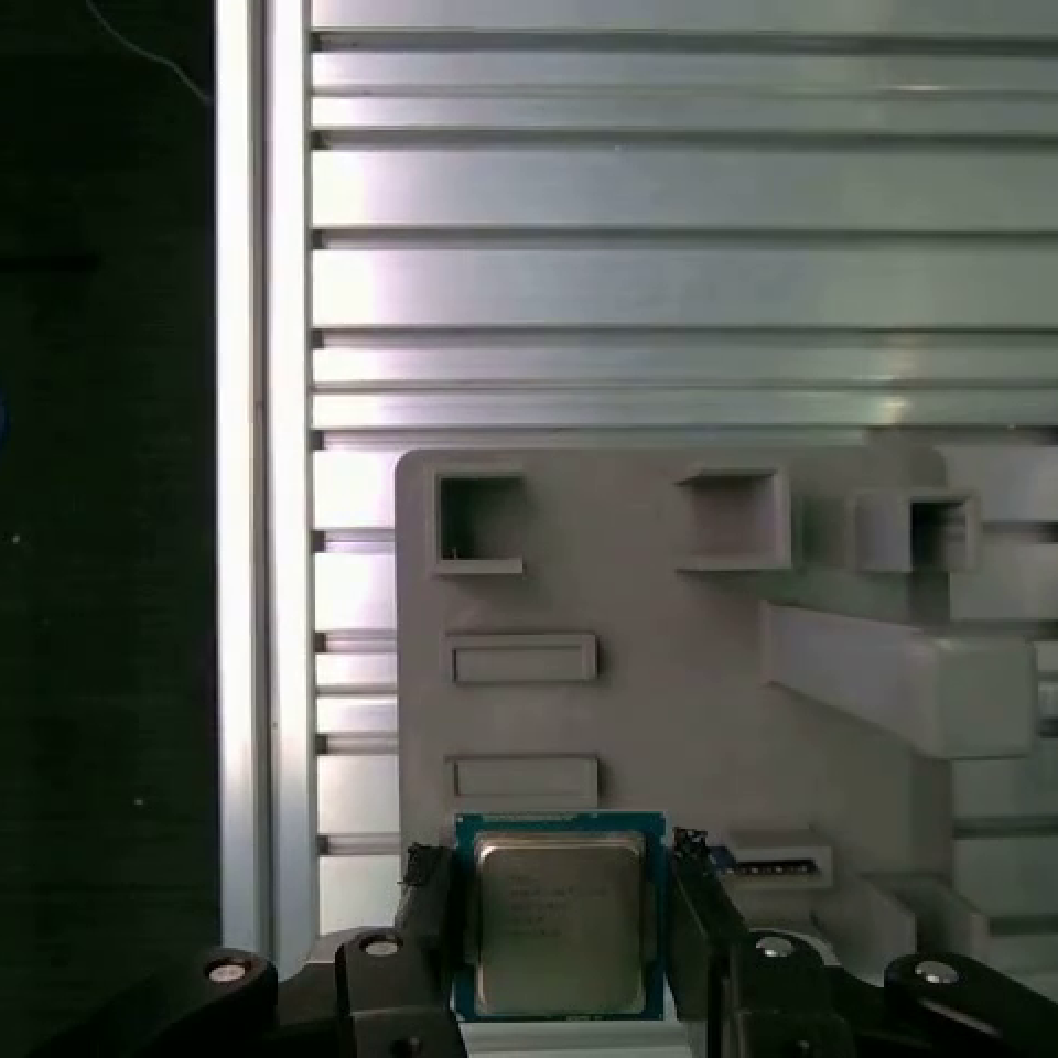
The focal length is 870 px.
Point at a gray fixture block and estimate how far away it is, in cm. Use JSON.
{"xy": [953, 693], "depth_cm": 20.2}
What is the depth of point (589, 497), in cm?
34.0
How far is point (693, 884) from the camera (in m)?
0.136
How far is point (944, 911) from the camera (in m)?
0.317
